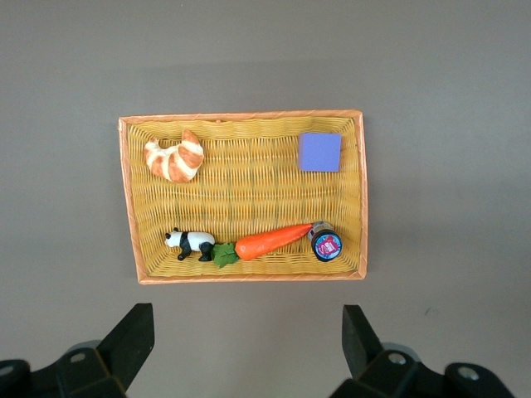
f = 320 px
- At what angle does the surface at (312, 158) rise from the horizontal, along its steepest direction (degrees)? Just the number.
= 2
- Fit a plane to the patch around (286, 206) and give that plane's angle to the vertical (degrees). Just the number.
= 88
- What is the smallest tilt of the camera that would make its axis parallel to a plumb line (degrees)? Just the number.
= 7
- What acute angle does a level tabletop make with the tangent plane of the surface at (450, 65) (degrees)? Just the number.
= 0
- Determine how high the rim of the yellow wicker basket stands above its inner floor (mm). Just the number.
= 63
